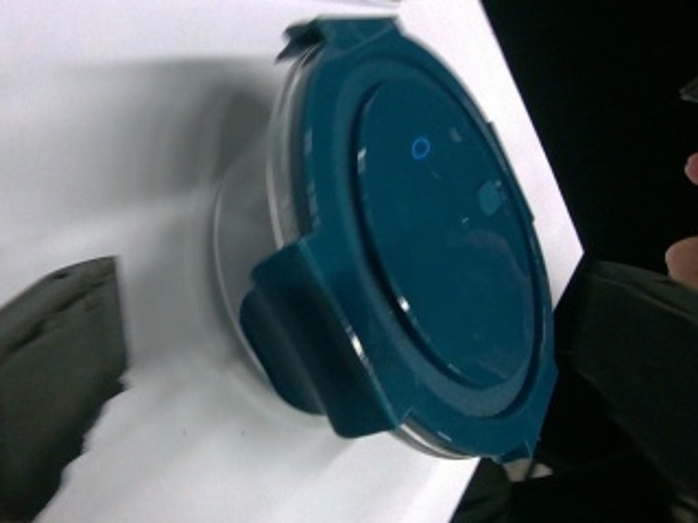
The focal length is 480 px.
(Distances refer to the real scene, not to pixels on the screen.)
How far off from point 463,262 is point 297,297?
70 millimetres

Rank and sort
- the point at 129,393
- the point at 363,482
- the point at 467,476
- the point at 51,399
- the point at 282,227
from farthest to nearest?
the point at 467,476 > the point at 363,482 > the point at 129,393 > the point at 282,227 > the point at 51,399

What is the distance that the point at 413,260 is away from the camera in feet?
0.439

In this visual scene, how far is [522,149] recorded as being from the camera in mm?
469

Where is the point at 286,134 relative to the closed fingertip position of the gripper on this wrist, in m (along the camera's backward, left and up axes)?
(-0.003, 0.015, 0.039)

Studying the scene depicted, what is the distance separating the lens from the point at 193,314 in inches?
6.08

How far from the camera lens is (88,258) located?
0.437ft

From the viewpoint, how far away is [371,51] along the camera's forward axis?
15.3 centimetres

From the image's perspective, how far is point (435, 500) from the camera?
22.4 centimetres

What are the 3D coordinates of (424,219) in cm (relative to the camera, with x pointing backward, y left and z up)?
(-14.5, -2.2, 1.3)

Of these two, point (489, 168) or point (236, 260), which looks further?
point (489, 168)

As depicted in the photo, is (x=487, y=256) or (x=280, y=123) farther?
(x=487, y=256)

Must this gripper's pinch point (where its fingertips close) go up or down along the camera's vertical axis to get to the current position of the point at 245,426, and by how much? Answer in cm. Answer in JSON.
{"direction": "down", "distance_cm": 4.8}

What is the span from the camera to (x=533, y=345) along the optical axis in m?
0.186

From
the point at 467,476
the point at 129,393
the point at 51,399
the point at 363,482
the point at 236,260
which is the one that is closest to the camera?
the point at 51,399

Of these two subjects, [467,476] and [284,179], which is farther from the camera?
[467,476]

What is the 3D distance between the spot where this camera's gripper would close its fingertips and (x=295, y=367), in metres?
0.023

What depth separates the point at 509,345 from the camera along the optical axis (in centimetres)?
16.7

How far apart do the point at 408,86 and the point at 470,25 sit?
354 mm

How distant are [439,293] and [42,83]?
0.136m

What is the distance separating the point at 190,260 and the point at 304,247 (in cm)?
7.3

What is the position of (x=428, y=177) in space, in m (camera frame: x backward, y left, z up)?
(-0.154, -0.025, 0.027)

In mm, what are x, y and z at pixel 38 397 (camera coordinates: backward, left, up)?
(-61, 43, -19)

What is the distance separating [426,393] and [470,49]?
402 mm

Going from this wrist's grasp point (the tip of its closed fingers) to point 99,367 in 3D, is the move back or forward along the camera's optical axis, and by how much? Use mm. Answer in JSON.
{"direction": "back", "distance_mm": 37}

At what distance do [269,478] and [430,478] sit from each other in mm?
97

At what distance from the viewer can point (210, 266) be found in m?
0.165
